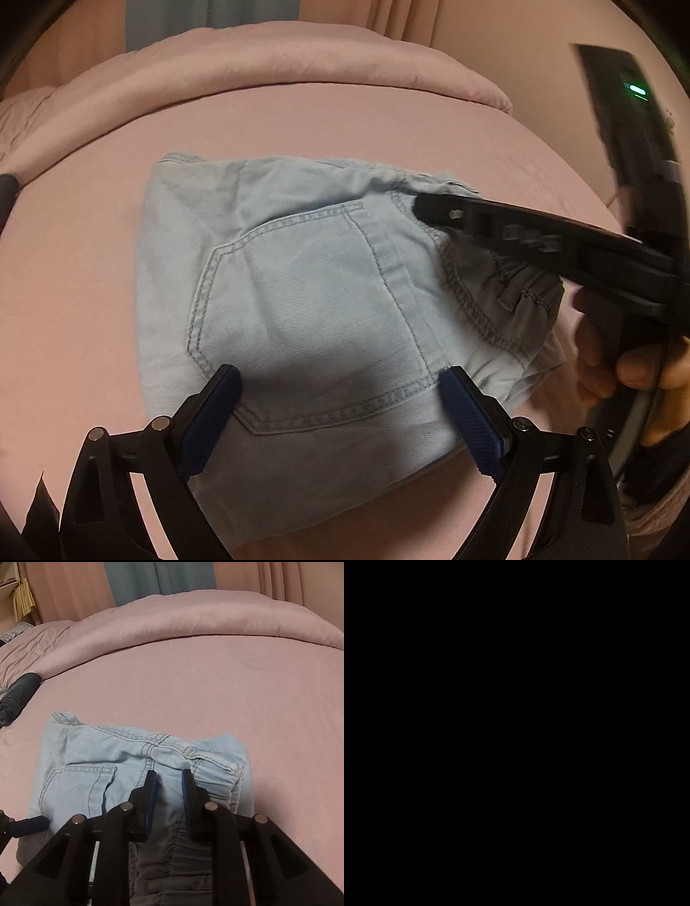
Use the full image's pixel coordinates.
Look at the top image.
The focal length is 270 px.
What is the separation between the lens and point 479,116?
414 mm

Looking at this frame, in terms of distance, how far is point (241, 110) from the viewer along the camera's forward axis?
28.2cm

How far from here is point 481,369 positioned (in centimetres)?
12.0

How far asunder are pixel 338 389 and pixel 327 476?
0.04 m

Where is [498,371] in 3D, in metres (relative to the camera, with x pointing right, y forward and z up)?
(0.084, 0.119, -0.042)

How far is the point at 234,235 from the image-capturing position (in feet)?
0.46

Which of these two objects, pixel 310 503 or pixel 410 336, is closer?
pixel 310 503

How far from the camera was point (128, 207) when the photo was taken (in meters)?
0.17

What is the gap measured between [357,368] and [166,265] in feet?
0.39

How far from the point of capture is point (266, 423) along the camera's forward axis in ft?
0.33

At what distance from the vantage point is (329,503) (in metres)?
0.09

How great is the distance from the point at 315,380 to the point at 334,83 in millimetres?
508

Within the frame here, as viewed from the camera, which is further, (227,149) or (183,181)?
(227,149)

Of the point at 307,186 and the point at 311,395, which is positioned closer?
the point at 311,395

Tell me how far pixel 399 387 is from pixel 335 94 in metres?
0.43

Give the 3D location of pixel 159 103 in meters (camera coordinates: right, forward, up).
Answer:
(-0.305, 0.282, 0.319)

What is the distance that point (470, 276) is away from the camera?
0.14m
